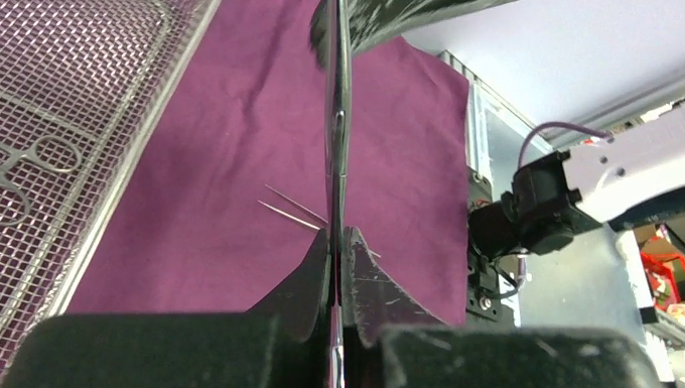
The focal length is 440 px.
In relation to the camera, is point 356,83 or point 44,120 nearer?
point 44,120

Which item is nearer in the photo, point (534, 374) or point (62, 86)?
point (534, 374)

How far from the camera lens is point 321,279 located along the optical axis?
9.7 centimetres

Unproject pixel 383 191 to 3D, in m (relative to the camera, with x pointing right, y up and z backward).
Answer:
(0.044, 0.002, -0.472)

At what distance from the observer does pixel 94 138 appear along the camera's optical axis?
0.971 feet

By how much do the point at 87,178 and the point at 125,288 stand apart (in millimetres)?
77

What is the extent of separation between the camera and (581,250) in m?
0.732

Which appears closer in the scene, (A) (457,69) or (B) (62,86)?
(B) (62,86)

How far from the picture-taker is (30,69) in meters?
0.286

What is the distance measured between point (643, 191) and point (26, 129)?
19.31 inches

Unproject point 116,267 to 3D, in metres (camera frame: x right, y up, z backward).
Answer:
(-0.146, -0.047, -0.278)

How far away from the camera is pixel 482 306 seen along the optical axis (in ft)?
1.627

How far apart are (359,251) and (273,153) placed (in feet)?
0.942

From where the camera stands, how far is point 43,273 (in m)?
0.254

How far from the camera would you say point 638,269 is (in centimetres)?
83.7

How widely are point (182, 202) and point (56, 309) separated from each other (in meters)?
0.136

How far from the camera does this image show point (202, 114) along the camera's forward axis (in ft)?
1.183

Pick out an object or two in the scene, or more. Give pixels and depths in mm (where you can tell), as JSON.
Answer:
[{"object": "slim steel clamp", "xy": [338, 127]}, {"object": "clamps", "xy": [23, 154], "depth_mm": 260}, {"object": "tray", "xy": [86, 49], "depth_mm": 314}]
